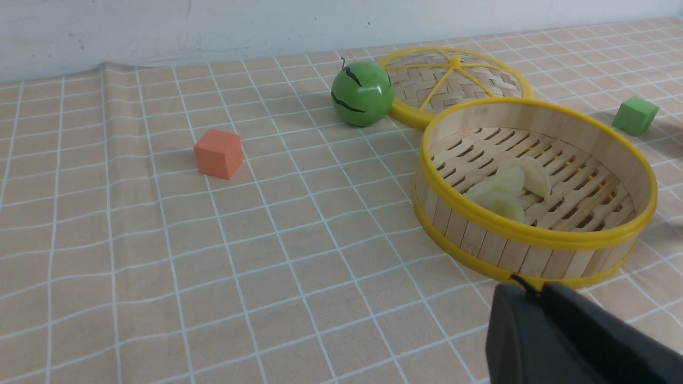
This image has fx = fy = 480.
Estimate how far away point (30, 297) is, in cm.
38.6
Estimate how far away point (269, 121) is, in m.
0.602
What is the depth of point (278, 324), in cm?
38.5
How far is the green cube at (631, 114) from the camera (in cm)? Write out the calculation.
Actual span ≈ 4.7 cm
Opposite edges: (618, 108), (651, 124)
Span in pixels = √((651 − 618)² + (124 − 108)²) = 37 px
Depth = focal length × actual span ÷ span in pixels = 480 × 4.7 ÷ 37 = 61.0 cm
